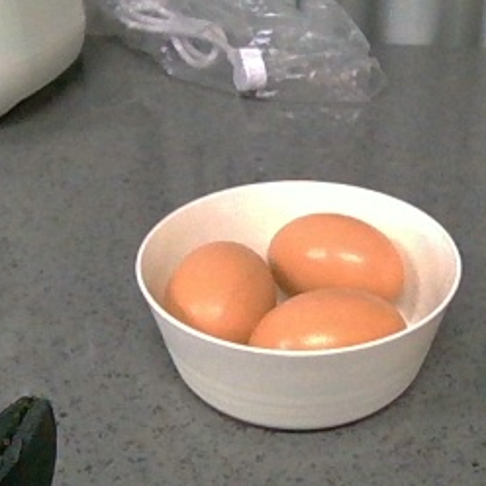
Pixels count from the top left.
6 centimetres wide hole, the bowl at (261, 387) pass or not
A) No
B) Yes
A
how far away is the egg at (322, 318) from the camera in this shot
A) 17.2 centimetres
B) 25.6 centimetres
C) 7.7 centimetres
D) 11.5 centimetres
B
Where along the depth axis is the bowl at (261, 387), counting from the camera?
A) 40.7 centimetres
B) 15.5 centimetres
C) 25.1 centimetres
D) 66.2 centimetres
C
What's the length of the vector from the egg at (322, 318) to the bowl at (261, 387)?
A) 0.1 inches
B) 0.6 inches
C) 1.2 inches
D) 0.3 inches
C
